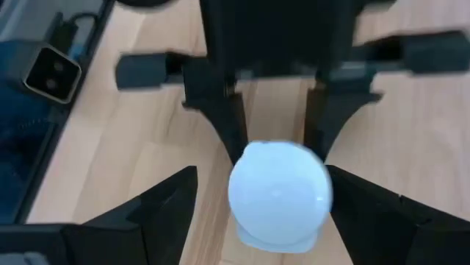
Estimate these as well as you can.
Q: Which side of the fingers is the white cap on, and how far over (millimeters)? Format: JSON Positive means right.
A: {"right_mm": 5}
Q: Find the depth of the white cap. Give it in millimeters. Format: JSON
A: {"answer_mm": 86}
